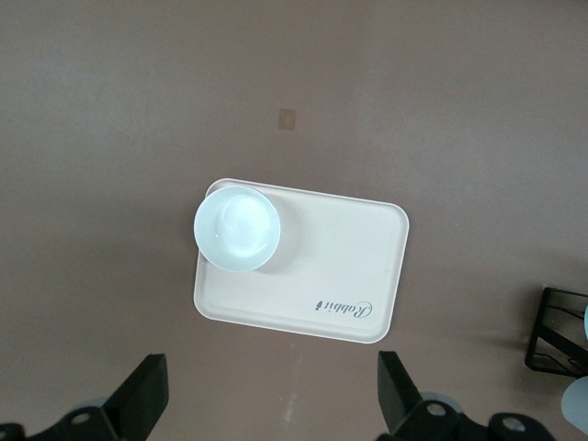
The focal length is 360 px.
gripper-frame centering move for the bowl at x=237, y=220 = left by 0.077 m; up by 0.037 m
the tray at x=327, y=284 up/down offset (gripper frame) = down by 0.063 m
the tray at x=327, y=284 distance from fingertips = 0.389 m
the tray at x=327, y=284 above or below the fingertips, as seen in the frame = above
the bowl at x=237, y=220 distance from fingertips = 0.374 m
